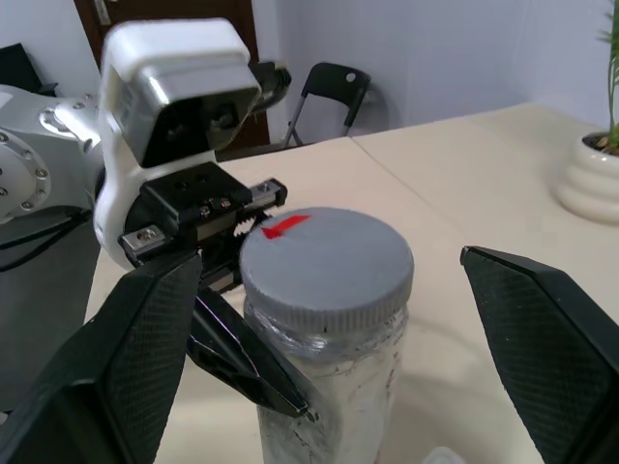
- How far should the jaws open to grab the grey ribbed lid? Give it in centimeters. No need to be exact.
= 5
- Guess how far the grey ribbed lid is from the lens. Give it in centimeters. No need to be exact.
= 10
